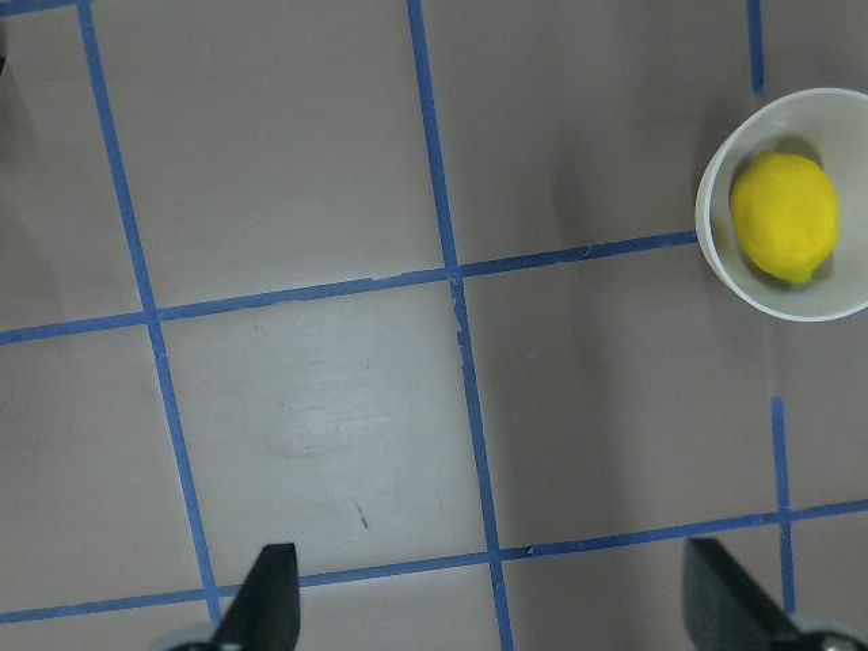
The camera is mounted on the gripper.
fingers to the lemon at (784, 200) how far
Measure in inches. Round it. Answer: roughly 15 in
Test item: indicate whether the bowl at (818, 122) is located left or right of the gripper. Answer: right
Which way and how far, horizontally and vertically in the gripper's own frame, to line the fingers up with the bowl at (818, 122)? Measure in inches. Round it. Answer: right by 10 in, up by 7 in
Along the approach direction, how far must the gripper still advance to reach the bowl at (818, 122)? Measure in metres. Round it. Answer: roughly 0.30 m
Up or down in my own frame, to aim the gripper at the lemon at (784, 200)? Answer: up
